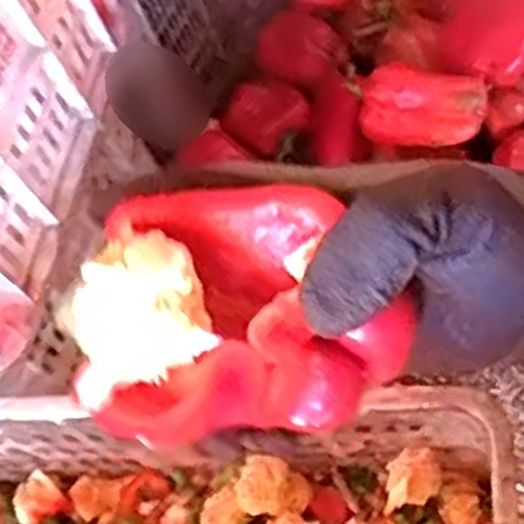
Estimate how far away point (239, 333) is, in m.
0.288
